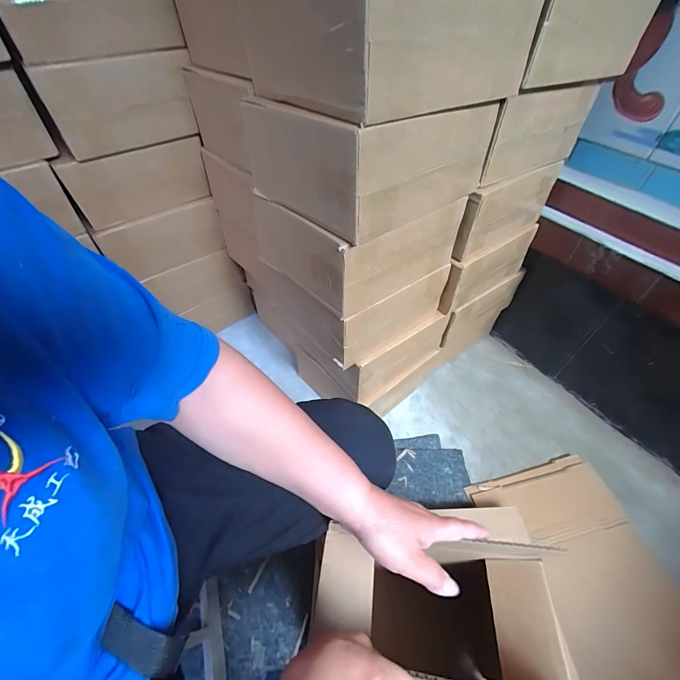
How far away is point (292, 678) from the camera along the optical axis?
0.256 metres

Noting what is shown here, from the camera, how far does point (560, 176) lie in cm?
67.7

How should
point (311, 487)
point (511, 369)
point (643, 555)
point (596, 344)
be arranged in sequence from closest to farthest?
point (311, 487) → point (643, 555) → point (596, 344) → point (511, 369)

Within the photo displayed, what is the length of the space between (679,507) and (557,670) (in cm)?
62.9

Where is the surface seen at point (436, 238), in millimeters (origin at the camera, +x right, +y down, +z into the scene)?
(153, -161, 539)

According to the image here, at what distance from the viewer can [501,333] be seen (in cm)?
97.1

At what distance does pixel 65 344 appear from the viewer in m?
0.200

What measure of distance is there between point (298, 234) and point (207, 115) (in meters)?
0.310

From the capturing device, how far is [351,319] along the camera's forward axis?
0.530 m

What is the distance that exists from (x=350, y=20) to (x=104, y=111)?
481 millimetres

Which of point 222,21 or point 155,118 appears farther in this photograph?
point 155,118

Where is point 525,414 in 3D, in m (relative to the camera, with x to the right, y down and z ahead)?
(0.462, 0.187, 0.846)

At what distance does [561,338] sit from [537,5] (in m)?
0.695

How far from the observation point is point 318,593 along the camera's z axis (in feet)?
1.238

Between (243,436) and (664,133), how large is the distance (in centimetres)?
82.4

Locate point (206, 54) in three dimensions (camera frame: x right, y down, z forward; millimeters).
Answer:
(-232, -495, 588)

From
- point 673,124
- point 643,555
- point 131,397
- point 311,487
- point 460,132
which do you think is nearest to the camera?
point 131,397

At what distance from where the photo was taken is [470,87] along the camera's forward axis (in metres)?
0.383

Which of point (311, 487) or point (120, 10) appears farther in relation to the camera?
point (120, 10)

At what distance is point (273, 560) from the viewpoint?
0.620m

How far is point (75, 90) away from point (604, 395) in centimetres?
122.5

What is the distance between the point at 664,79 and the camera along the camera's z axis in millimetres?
554

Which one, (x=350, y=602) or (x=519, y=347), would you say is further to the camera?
(x=519, y=347)
